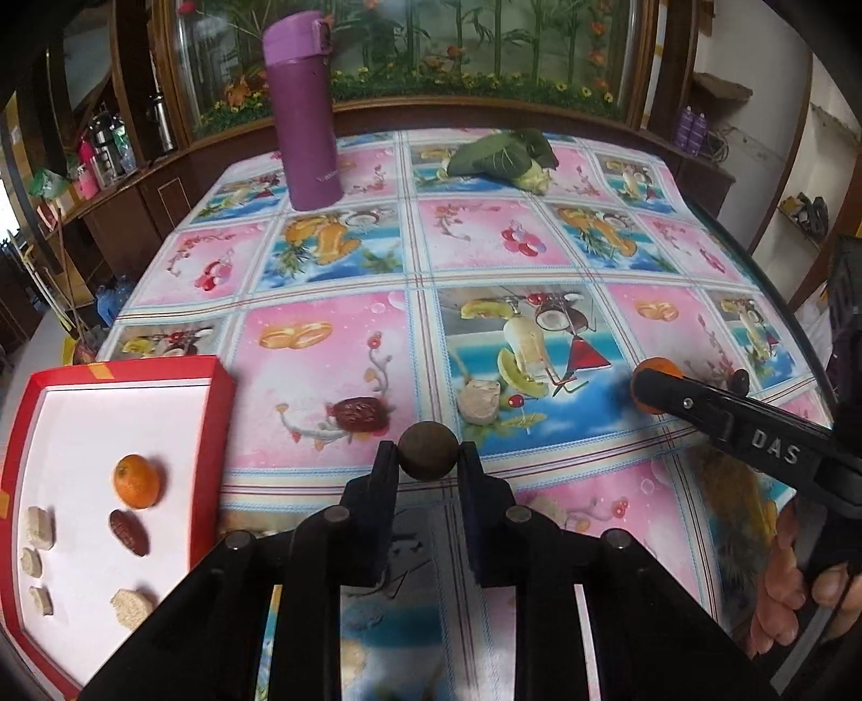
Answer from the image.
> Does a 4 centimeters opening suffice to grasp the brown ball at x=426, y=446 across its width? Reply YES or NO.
YES
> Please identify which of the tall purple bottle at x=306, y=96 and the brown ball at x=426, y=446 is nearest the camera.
the brown ball
